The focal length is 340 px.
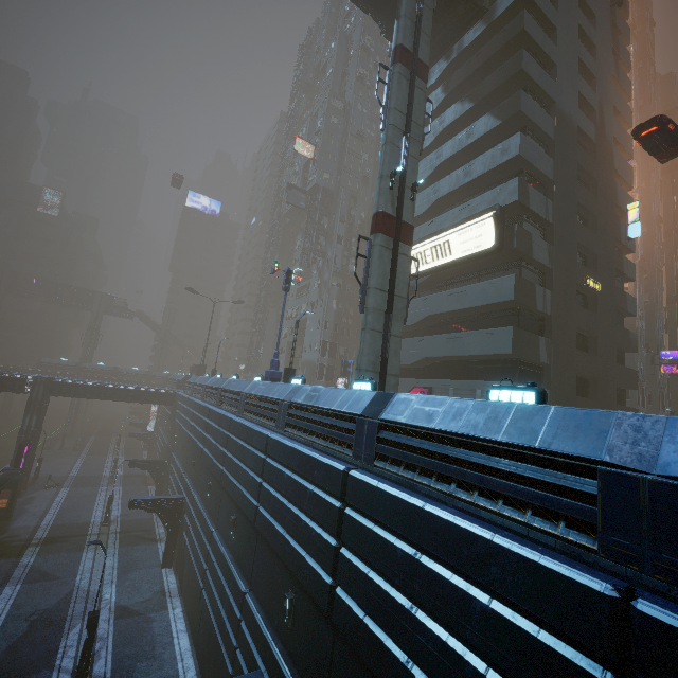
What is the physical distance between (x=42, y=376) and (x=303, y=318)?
29.5 metres

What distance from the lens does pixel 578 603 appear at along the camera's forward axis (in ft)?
14.2

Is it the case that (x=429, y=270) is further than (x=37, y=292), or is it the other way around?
(x=37, y=292)

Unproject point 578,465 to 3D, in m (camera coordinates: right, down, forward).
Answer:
(3.61, 1.90, 5.10)

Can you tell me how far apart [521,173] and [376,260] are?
13568 mm

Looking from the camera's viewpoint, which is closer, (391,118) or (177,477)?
(391,118)

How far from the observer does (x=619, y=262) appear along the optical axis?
26609 mm

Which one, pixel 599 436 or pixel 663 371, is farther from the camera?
pixel 663 371

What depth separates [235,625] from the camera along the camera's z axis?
13242mm

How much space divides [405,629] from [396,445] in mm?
3555

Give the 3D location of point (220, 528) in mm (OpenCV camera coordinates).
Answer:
(-6179, 9892, 17734)

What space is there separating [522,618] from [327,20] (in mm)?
83410

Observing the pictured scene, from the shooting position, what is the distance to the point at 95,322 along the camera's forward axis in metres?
74.9

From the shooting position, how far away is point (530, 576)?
4.86 meters

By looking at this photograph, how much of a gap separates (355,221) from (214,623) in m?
46.2

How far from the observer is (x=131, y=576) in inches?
913

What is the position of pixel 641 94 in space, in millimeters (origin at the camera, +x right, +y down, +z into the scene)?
(40316, -32549, 45188)

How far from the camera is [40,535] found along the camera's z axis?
2712cm

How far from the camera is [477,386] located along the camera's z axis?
19484 mm

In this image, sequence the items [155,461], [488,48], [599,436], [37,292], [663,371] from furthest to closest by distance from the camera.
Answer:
[37,292] → [663,371] → [155,461] → [488,48] → [599,436]

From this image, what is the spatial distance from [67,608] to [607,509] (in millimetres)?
27615

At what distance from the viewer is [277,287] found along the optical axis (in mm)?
58406

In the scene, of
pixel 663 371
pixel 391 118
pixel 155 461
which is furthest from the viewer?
pixel 663 371
